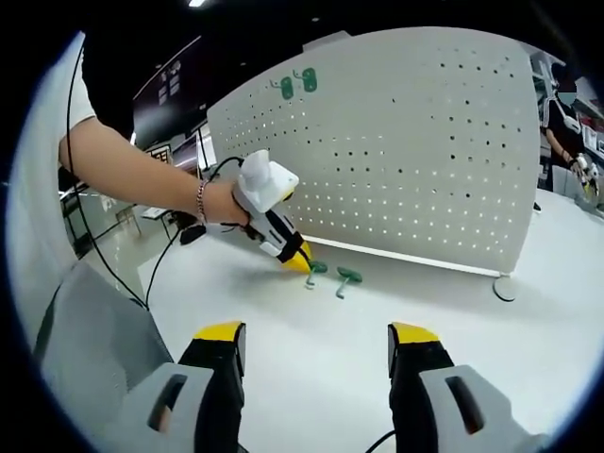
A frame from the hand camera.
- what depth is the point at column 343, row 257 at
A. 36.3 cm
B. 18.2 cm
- A.
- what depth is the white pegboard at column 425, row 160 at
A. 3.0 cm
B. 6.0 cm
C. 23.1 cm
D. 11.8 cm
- C.
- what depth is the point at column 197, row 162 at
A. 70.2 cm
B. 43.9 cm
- A.
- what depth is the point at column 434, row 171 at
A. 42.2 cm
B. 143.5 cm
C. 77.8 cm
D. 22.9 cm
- D.
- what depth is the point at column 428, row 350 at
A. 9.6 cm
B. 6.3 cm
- B.
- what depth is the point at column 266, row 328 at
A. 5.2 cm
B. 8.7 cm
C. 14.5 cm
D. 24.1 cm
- D.
